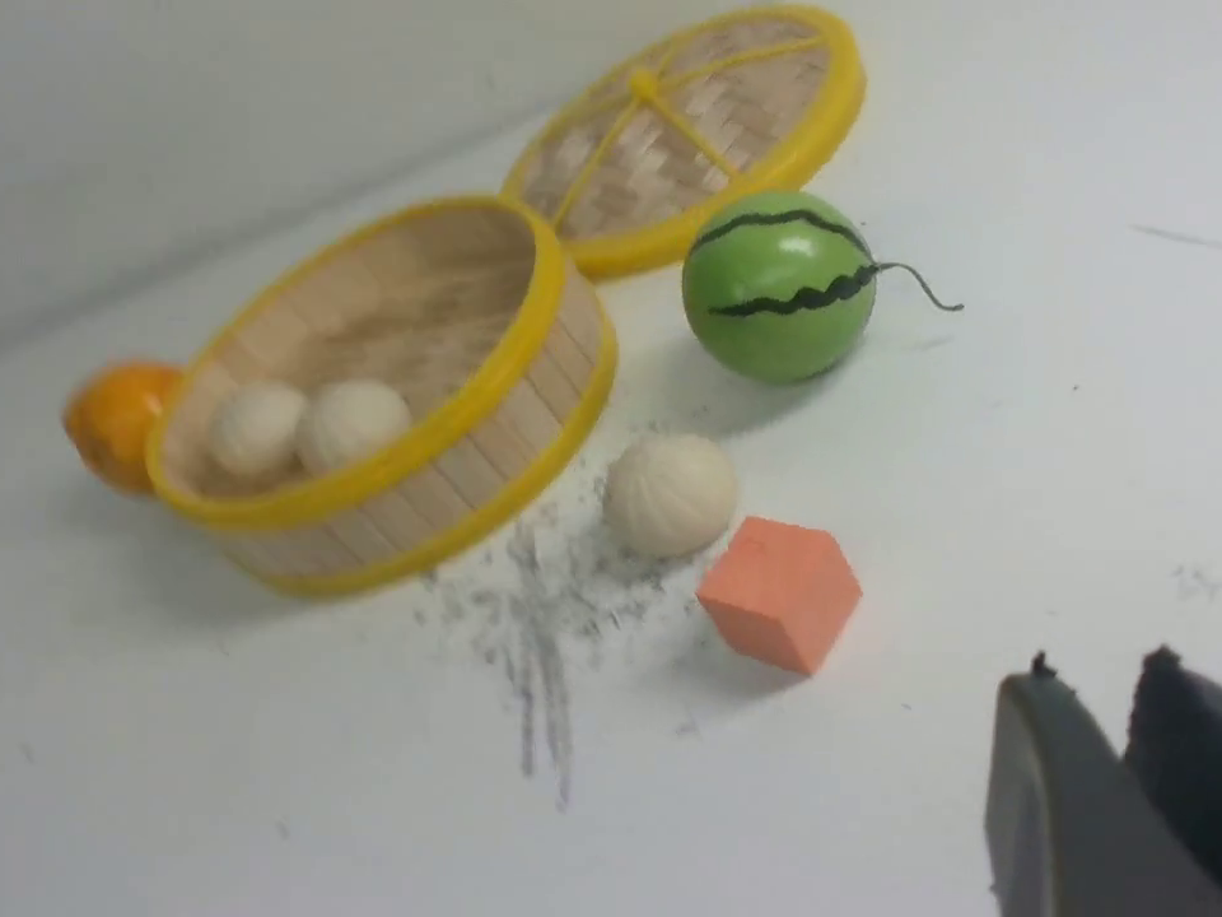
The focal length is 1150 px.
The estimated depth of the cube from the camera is 14.5 in.
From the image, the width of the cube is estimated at 1.8 in.
